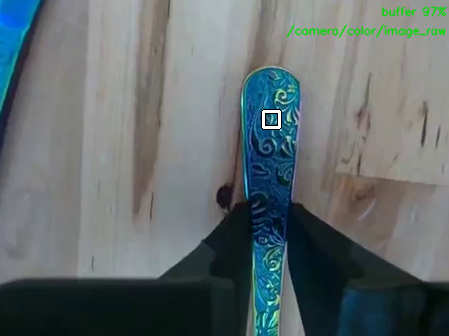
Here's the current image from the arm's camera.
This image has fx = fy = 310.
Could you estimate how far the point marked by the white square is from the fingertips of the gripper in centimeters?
3.5 cm

